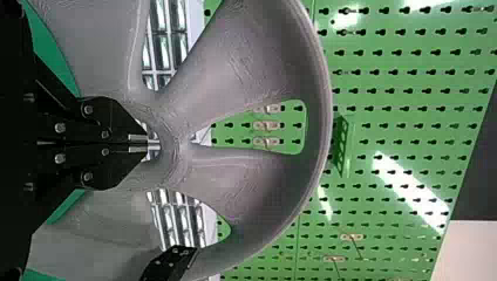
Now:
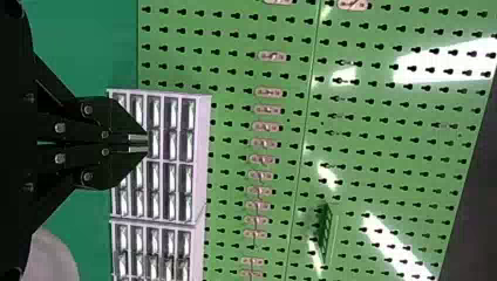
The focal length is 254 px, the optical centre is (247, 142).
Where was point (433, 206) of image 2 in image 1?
[449, 142]
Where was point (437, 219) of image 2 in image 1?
[453, 155]
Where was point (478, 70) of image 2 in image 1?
out of view
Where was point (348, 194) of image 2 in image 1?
[360, 138]
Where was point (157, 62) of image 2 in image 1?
out of view
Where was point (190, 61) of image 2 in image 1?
out of view
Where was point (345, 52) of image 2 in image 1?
out of view
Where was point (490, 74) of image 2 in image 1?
out of view
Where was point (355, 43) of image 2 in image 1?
out of view
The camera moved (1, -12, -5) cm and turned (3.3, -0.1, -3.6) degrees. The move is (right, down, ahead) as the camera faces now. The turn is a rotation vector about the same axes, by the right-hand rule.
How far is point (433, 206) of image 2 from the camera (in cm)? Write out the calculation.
In image 1: (449, 142)
Lens distortion: small
With the camera's turn undone = (449, 142) rotated by (-3.3, 0.1, 3.6) degrees = (449, 169)
Parallax in y = 169 - 206 = -37 px
Pixels from centre = 169 - 142 = 27 px
Depth = (focal length · move down - pixels from centre · move ahead) / parallax = (254 · (-12) - 27 · (-5)) / (-37) = (-3048 - (-135)) / (-37) = -2913 / (-37) = 78.7 cm
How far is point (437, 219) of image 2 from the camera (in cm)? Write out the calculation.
In image 1: (453, 155)
Lens distortion: small
With the camera's turn undone = (453, 155) rotated by (-3.3, 0.1, 3.6) degrees = (453, 183)
Parallax in y = 183 - 219 = -36 px
Pixels from centre = 183 - 142 = 41 px
Depth = (focal length · move down - pixels from centre · move ahead) / parallax = (254 · (-12) - 41 · (-5)) / (-36) = (-3048 - (-205)) / (-36) = -2843 / (-36) = 79.0 cm
